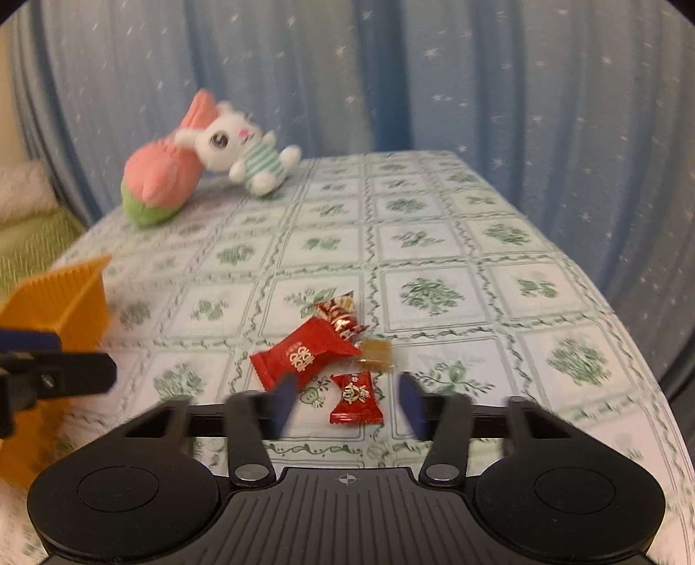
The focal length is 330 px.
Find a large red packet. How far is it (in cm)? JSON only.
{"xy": [315, 344], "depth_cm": 21.1}
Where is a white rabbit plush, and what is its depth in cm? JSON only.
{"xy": [233, 146], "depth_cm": 43.1}
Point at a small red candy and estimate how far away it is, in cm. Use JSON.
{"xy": [358, 407], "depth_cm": 18.5}
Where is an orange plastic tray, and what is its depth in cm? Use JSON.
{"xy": [66, 316], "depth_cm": 20.4}
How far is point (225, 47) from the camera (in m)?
0.561
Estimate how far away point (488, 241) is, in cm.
31.6
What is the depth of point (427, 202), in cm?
39.9
